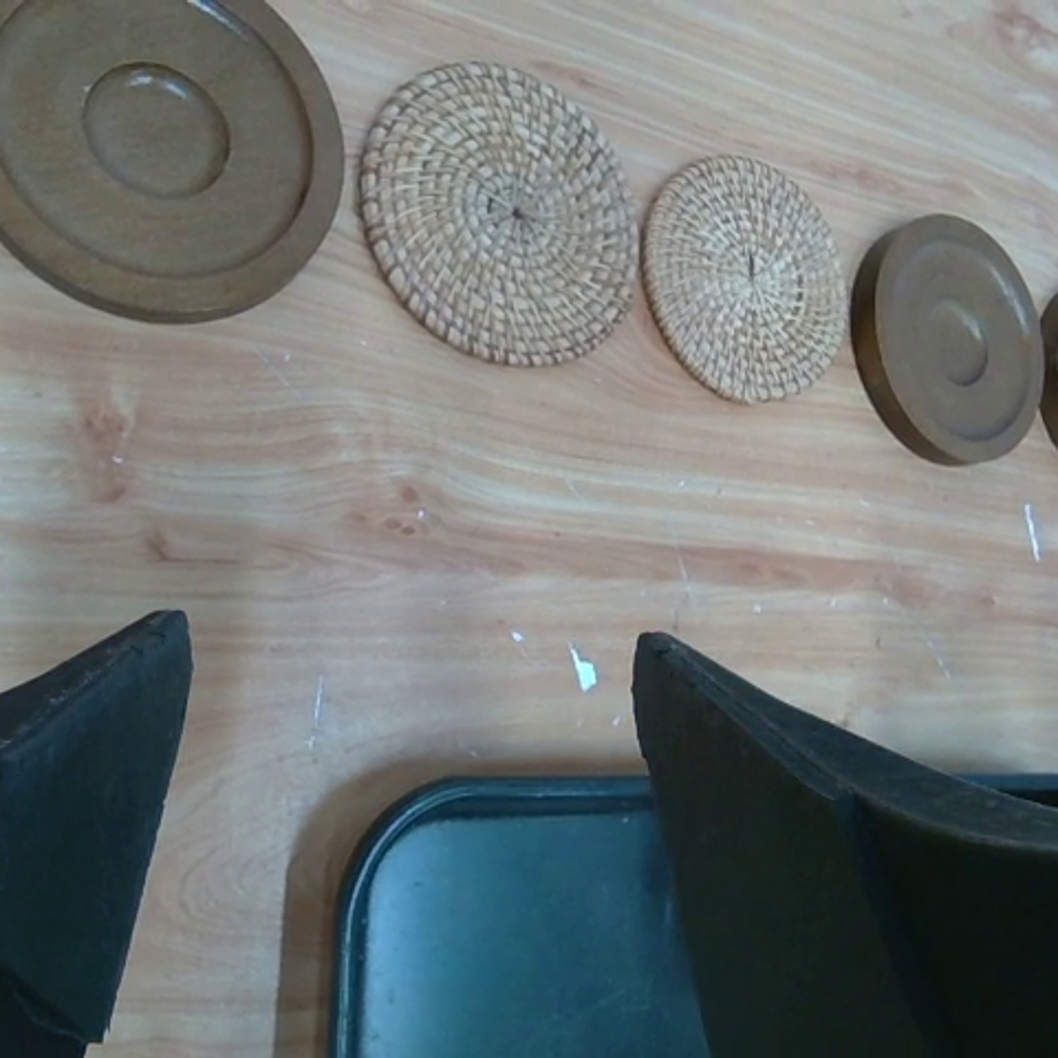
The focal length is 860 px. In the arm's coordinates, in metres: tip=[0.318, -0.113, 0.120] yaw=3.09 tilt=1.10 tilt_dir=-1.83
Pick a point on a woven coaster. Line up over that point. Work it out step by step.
Woven coaster: pixel (494, 192)
Going straight down, the gripper lands at: (266, 662)
Offset right in the picture ~ 0.065 m
Offset up in the picture ~ 0.160 m
Picture right, in the arm's axes = (cos(yaw), sin(yaw)) = (cos(3.09), sin(3.09)) = (-0.999, 0.052)
Picture up, in the arm's axes = (-sin(yaw), cos(yaw)) = (-0.052, -0.999)
Move = offset right * picture right + offset up * picture up = 0.065 * (-0.999, 0.052) + 0.160 * (-0.052, -0.999) = (-0.073, -0.156) m
Goal = tip + move = (0.318, -0.113) + (-0.073, -0.156) = (0.245, -0.269) m
Length of the move = sqrt((-0.073)**2 + (-0.156)**2) = 0.172 m
Lined up before the move (within 0.02 m)? 0.172 >= 0.02, so no
